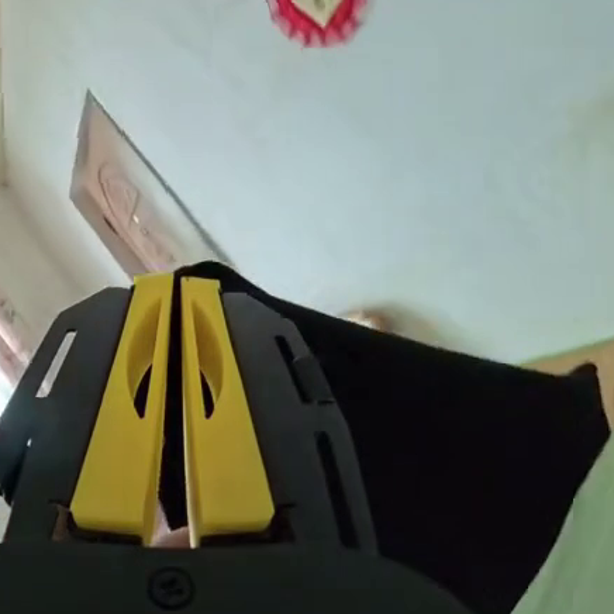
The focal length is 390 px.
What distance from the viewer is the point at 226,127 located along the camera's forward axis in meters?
1.080

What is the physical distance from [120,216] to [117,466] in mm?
2031

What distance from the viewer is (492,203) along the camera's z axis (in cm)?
79.4

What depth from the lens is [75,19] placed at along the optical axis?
3.630 feet

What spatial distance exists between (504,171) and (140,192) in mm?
1431

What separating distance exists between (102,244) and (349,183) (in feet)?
5.650

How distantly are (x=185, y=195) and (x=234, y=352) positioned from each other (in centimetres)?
142.0

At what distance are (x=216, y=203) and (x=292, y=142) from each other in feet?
1.395

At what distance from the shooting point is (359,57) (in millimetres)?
760

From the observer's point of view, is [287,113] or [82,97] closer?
[287,113]

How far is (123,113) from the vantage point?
1312mm

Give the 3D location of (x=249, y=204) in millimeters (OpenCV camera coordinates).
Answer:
(-172, -321, 1216)

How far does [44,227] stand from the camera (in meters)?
2.521

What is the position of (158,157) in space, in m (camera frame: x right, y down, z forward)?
(-0.539, -0.572, 1.346)

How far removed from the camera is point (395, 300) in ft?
3.578

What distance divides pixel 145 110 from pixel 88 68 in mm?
400

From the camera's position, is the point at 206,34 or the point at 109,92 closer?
the point at 206,34

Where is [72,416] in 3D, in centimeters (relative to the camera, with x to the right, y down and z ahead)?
(-4.3, 2.2, 6.4)

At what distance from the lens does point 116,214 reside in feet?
6.027

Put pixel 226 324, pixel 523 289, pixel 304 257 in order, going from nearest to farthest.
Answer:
pixel 226 324 → pixel 523 289 → pixel 304 257

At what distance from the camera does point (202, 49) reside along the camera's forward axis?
95.0 centimetres

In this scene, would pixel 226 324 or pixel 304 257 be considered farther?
pixel 304 257

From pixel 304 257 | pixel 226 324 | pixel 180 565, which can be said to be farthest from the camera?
pixel 304 257
